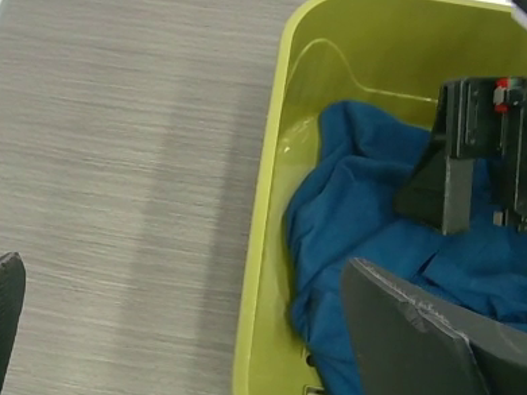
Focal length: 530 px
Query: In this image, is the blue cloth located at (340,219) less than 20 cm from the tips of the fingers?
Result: no
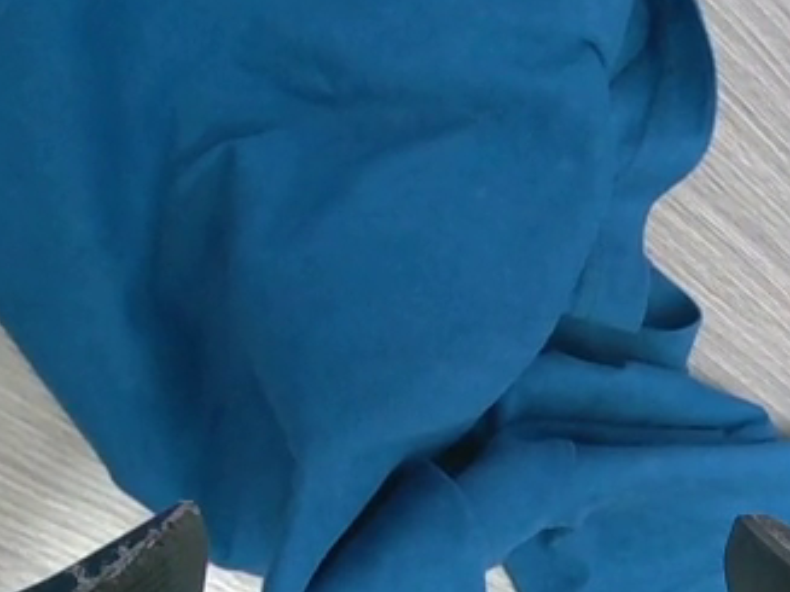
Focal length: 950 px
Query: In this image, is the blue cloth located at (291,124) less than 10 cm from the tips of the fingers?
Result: no
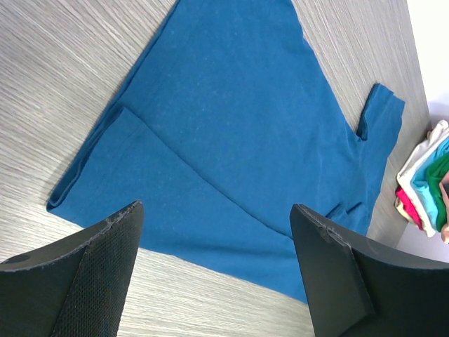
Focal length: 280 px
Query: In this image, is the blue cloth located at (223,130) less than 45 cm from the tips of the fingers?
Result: yes
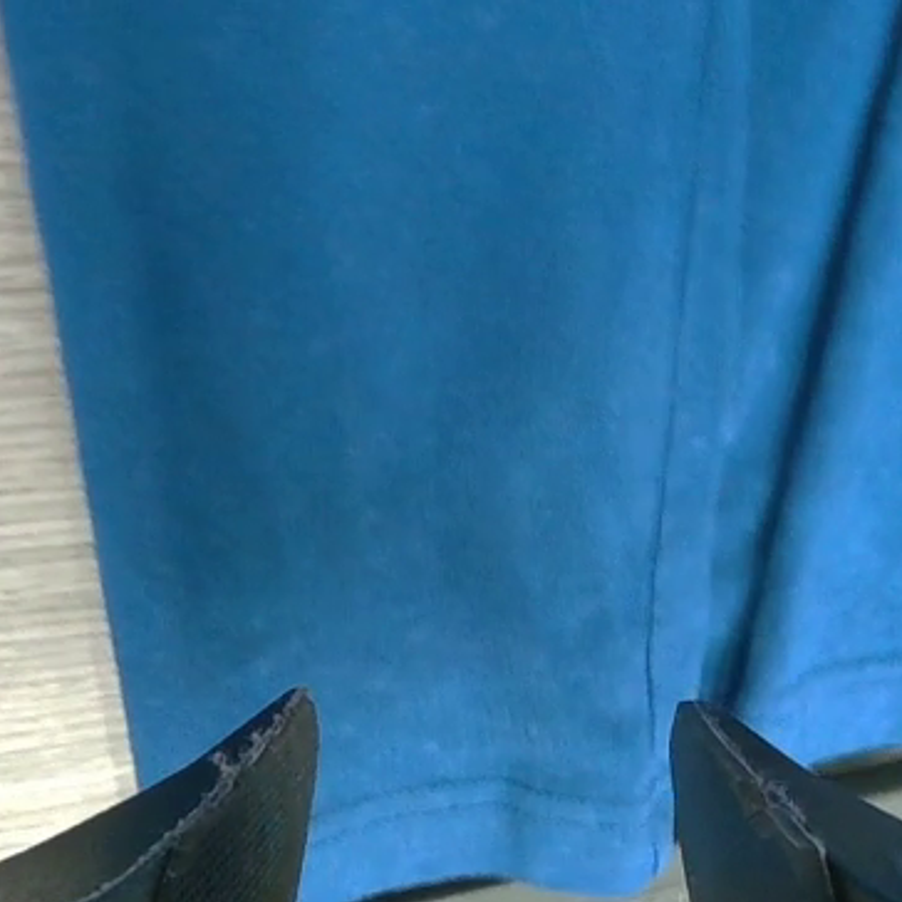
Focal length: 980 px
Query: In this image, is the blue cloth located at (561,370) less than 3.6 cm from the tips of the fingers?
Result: no
